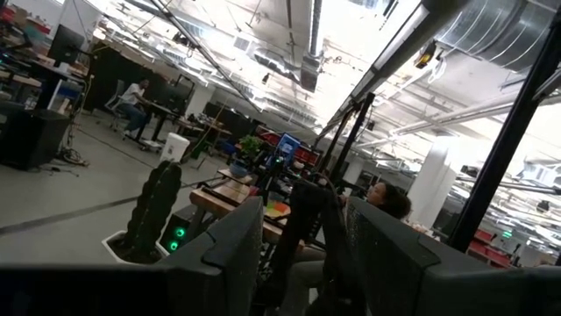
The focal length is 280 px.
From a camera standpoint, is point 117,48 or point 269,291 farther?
point 117,48

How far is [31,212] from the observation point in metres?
2.36

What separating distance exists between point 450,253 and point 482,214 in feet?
2.44

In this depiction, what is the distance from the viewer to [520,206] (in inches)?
182.90

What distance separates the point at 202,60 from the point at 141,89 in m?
1.34

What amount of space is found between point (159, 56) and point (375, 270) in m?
6.44

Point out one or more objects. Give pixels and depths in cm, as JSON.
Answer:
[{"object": "seated person", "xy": [137, 97], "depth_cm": 563.7}]

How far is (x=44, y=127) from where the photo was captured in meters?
3.00

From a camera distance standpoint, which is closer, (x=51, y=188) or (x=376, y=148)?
(x=51, y=188)

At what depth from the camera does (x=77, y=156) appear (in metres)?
3.81

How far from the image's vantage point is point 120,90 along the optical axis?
5.59m

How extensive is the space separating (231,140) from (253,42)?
1941 millimetres

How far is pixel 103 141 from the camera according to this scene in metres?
5.10

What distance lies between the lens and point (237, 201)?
79.06 inches

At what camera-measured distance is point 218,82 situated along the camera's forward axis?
574.6 centimetres

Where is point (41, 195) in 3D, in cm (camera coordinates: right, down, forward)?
(-229.3, 33.3, 267.2)

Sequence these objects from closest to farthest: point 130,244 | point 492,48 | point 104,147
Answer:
point 130,244
point 492,48
point 104,147

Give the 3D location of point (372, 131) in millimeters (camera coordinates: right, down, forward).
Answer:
(1765, -567, 5522)
